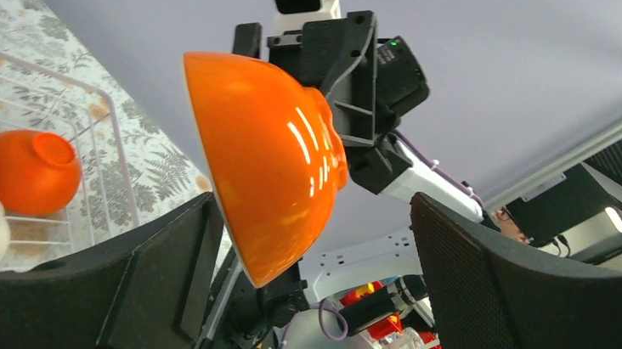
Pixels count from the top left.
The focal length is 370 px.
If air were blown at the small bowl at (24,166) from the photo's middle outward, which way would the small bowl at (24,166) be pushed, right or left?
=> left
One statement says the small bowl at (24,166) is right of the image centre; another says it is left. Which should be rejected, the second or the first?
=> the first
